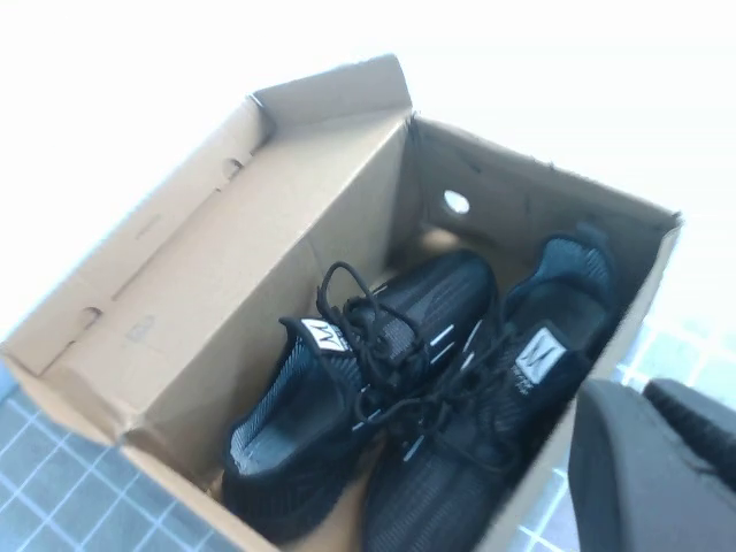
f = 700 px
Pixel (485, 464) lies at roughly four hundred forty millimetres from the camera.
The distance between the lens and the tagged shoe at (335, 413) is four hundred fifty-six millimetres.
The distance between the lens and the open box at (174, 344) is four hundred seventy-eight millimetres.
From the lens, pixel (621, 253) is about four hundred eighty-eight millimetres away.
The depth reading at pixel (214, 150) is six hundred eighteen millimetres.
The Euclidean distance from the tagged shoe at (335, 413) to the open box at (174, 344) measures one hundred twenty-one millimetres.
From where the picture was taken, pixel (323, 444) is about four hundred fifty-six millimetres away.
